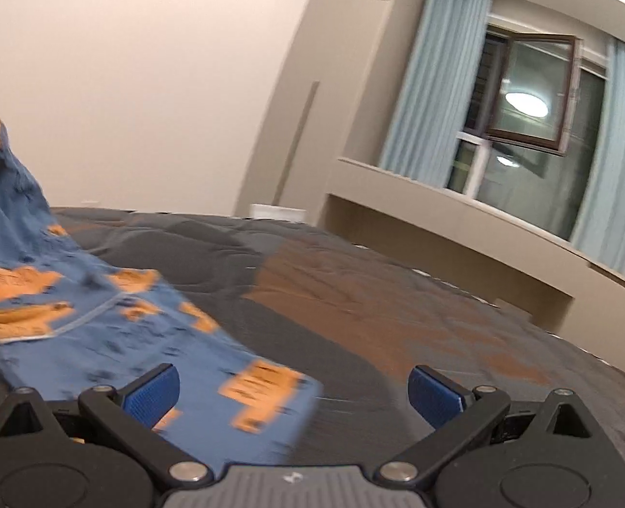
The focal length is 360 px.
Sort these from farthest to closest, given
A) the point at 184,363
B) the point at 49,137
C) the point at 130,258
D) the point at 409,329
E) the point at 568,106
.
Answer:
the point at 568,106
the point at 49,137
the point at 409,329
the point at 130,258
the point at 184,363

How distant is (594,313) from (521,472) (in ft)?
5.95

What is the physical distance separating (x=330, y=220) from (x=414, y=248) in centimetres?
55.1

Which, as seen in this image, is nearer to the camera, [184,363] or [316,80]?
[184,363]

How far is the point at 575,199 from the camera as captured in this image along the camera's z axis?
201.2 cm

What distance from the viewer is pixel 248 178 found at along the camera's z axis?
2.09m

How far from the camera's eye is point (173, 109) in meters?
1.53

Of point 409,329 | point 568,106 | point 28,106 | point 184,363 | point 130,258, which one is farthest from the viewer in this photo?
point 568,106

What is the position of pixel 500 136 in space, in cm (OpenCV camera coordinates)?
(120.4, -77.2, 199.3)

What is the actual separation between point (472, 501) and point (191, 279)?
43.1 cm

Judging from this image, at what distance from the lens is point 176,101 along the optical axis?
1518 millimetres

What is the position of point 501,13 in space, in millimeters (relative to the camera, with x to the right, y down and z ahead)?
(1372, -1753, 1881)

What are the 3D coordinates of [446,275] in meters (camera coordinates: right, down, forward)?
(0.810, 0.119, 2.064)

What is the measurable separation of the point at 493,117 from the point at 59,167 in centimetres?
247.7

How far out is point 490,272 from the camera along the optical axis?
6.404 ft

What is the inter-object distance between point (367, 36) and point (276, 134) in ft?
2.61

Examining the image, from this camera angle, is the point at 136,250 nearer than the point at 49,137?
Yes

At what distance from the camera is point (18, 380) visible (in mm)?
135

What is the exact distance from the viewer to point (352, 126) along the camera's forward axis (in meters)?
1.84

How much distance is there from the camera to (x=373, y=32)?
1.74 metres

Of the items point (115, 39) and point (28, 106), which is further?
point (115, 39)

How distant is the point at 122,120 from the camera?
1.33 m

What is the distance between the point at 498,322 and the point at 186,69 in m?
1.66
